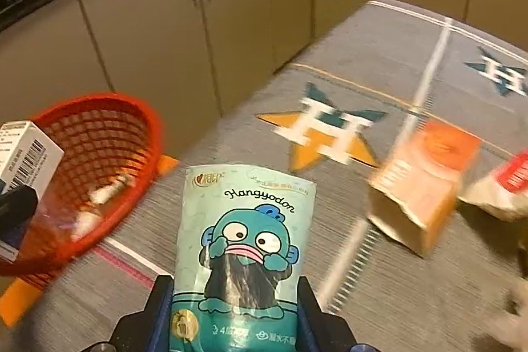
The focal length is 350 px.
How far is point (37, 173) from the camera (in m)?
0.183
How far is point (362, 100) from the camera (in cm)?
28.8
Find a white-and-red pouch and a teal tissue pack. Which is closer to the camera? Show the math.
White-and-red pouch: at (519, 187), depth ≈ 17.8 cm
Teal tissue pack: at (246, 218), depth ≈ 11.6 cm
Depths: 11.6 < 17.8
Closer: teal tissue pack
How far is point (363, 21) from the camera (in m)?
0.392
